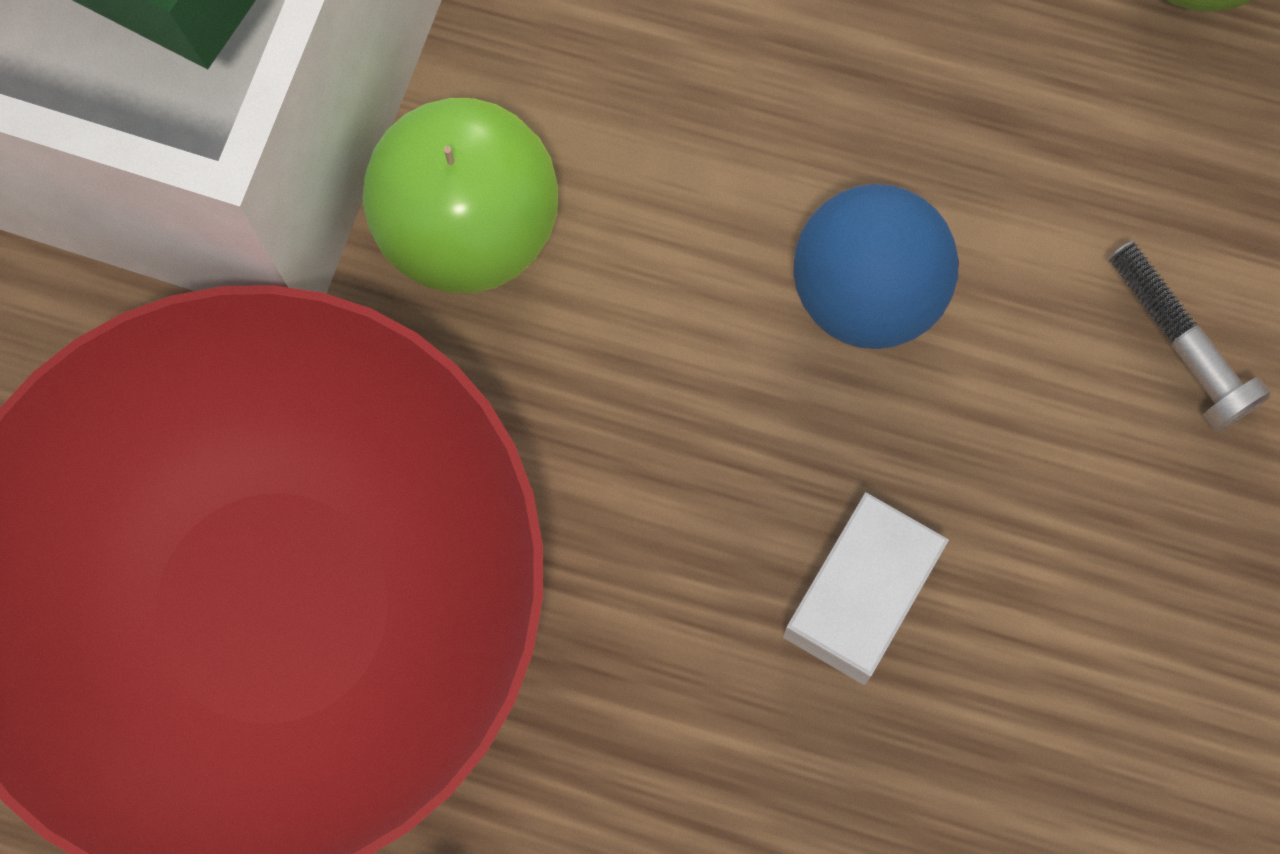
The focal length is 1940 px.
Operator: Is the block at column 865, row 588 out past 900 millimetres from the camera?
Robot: no
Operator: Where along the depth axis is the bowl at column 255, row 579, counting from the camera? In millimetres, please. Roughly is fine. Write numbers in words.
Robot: six hundred seventy-one millimetres
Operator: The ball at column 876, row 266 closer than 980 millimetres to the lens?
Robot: yes
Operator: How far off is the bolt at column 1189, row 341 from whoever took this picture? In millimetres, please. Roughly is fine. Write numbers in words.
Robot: six hundred seventy-three millimetres
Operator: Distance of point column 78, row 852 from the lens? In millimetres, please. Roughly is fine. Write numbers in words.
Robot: five hundred ninety-four millimetres
